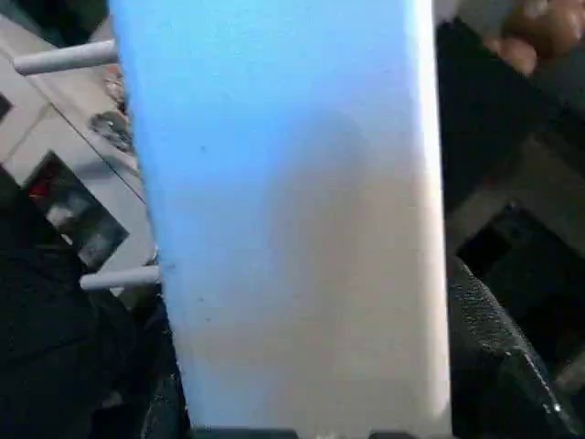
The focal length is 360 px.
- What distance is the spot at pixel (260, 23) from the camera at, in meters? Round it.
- 0.05 m or so.
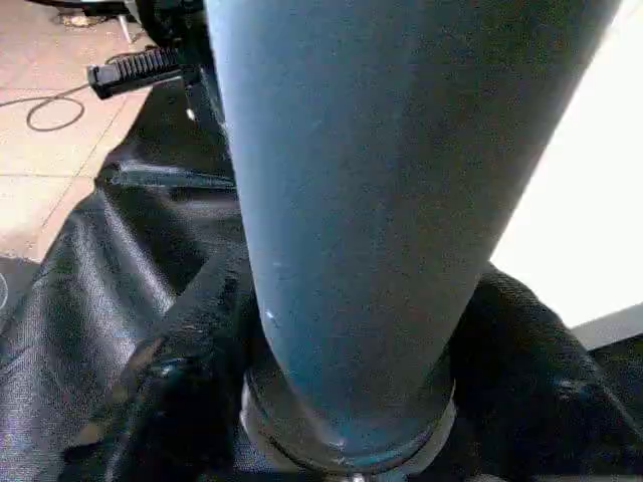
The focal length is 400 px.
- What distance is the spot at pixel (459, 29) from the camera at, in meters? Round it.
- 0.03 m or so.
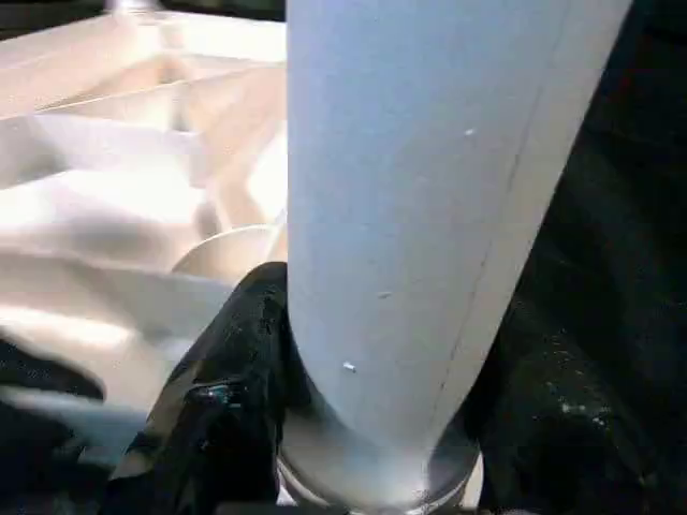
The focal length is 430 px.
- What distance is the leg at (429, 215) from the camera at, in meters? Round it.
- 0.05 m or so.
